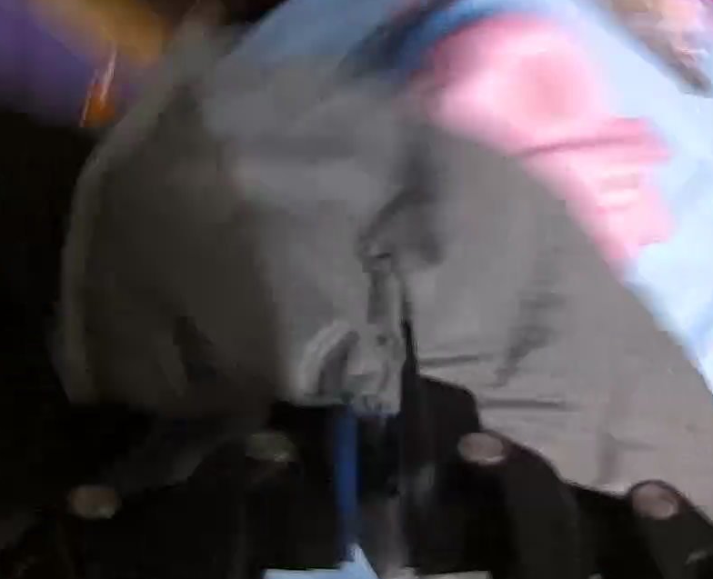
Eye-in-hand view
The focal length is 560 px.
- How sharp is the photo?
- Blurry, as if from motion
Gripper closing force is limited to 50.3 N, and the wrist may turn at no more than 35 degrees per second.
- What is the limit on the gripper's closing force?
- 50.3 N
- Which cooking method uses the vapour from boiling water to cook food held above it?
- Steaming
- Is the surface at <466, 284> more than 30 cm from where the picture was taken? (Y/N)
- N.
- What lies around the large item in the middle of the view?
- It seems to be among other soft, colourful items, with pink and light blue on one side and a dark area on the other.
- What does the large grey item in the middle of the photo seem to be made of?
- Fabric
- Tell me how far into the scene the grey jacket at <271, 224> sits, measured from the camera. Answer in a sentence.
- It's roughly 12.0 cm from the lens.
